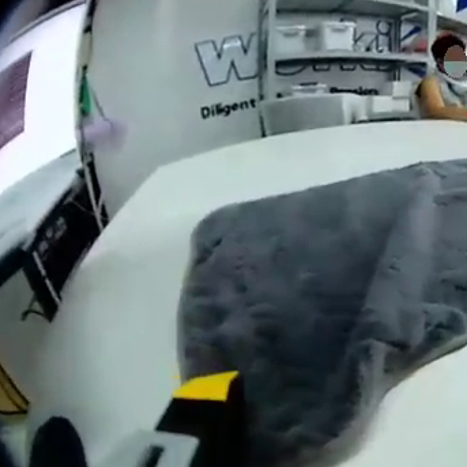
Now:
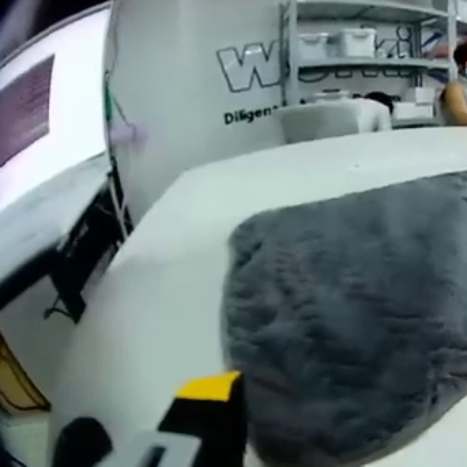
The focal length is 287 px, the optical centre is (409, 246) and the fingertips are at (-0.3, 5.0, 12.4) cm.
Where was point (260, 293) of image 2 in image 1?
[217, 291]
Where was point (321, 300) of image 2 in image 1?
[275, 297]
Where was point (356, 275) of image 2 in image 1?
[311, 272]
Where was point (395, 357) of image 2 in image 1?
[343, 356]
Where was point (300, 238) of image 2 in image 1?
[259, 234]
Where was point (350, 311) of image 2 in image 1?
[303, 309]
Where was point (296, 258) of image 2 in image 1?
[254, 254]
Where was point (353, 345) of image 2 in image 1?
[303, 344]
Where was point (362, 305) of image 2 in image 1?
[315, 303]
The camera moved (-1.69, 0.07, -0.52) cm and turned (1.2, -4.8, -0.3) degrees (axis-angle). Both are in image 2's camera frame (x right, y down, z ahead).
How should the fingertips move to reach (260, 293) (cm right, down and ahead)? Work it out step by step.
Same point in image 1: (217, 291)
Lens distortion: too large to triangulate
Estimated depth: about 19.8 cm
Right of the camera: about -11.5 cm
Down from the camera: about 3.6 cm
Offset = (right, down, depth) - fingertips = (-11.5, 3.6, 19.8) - (-0.3, 5.0, 12.4) = (-11.2, -1.4, 7.4) cm
Between the fingers? no
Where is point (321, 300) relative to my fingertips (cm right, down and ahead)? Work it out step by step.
Same point in image 1: (275, 297)
Lens distortion: too large to triangulate
Estimated depth: about 19.5 cm
Right of the camera: about -6.2 cm
Down from the camera: about 3.8 cm
Offset = (right, down, depth) - fingertips = (-6.2, 3.8, 19.5) - (-0.3, 5.0, 12.4) = (-5.9, -1.2, 7.1) cm
Between the fingers? no
